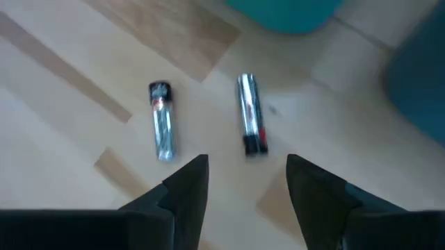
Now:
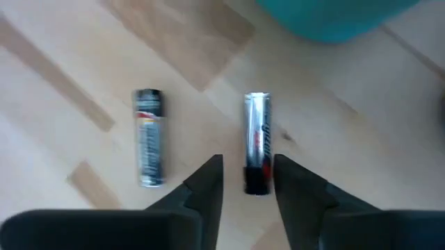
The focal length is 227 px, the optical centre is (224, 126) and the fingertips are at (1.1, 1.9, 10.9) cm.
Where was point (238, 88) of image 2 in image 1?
[231, 77]
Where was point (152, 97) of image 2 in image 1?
[162, 86]
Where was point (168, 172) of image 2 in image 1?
[179, 149]
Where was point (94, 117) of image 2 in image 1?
[113, 111]
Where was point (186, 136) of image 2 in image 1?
[192, 118]
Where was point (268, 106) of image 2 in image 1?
[255, 85]
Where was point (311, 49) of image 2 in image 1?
[285, 42]
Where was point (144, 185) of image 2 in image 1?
[160, 158]
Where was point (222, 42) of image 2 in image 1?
[214, 42]
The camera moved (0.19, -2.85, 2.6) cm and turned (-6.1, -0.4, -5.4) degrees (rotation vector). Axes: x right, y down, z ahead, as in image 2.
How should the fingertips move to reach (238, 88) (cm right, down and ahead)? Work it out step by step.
In image 1: (231, 77)
Lens distortion: small
Corrected for the turn = (231, 77) rotated by (6.1, 0.4, 5.4) degrees = (239, 52)
Disparity in y = 52 - 88 = -36 px
Pixels from centre = 52 - 126 = -74 px
Depth = (focal length × move down - pixels from centre × move ahead) / disparity = (227 × (-2.85) - (-74) × 2.6) / (-36) = (-646.95 - (-192.4)) / (-36) = -454.55 / (-36) = 12.6 cm
Right of the camera = (x - centre x) × depth / focal length = (238 - 224) × 12.6 / 227 = 0.8 cm
Down from the camera = (y - centre y) × depth / focal length = (88 - 126) × 12.6 / 227 = -2.1 cm
Offset = (right, down, depth) - fingertips = (0.8, -2.1, 12.6) - (1.1, 1.9, 10.9) = (-0.3, -4.0, 1.7) cm
Would the fingertips close on that exact spot? no
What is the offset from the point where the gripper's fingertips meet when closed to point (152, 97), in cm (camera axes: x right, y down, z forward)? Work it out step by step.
In image 1: (162, 86)
Lens distortion: small
Corrected for the turn = (162, 86) rotated by (6.1, 0.4, 5.4) degrees = (167, 55)
Disparity in y = 55 - 97 = -42 px
Pixels from centre = 55 - 126 = -71 px
Depth = (focal length × move down - pixels from centre × move ahead) / disparity = (227 × (-2.85) - (-71) × 2.6) / (-42) = (-646.95 - (-184.6)) / (-42) = -462.35 / (-42) = 11.0 cm
Right of the camera = (x - centre x) × depth / focal length = (152 - 224) × 11.0 / 227 = -3.5 cm
Down from the camera = (y - centre y) × depth / focal length = (97 - 126) × 11.0 / 227 = -1.4 cm
Offset = (right, down, depth) - fingertips = (-3.5, -1.4, 11.0) - (1.1, 1.9, 10.9) = (-4.6, -3.3, 0.1) cm
Would the fingertips close on that exact spot? no
